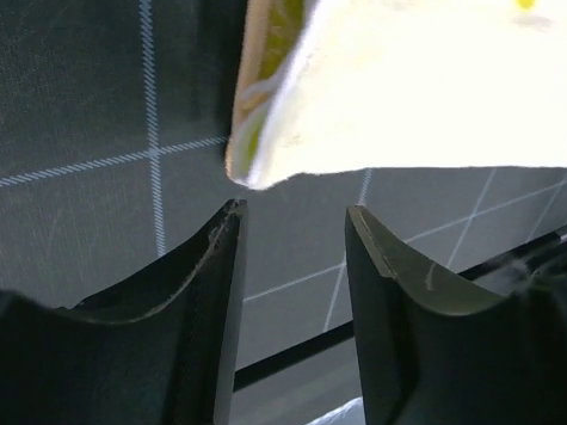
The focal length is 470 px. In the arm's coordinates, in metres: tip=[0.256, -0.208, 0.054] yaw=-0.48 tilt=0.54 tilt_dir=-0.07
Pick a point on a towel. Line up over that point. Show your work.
Towel: at (447, 16)
Where the gripper would land: (268, 174)
Error right in the picture ≈ 0.066 m
Error up in the picture ≈ 0.046 m
Picture right, in the arm's axes = (cos(yaw), sin(yaw)) = (cos(-0.48), sin(-0.48)) = (0.887, -0.462)
Picture up, in the arm's axes = (-sin(yaw), cos(yaw)) = (0.462, 0.887)
Move = error right × picture right + error up × picture up = 0.066 × (0.887, -0.462) + 0.046 × (0.462, 0.887) = (0.080, 0.010) m
New position = tip + move = (0.256, -0.208) + (0.080, 0.010) = (0.336, -0.198) m
Length of the move = √(0.080² + 0.010²) = 0.081 m
Lined up already (within 0.02 m)? 0.081 ≥ 0.02, so no
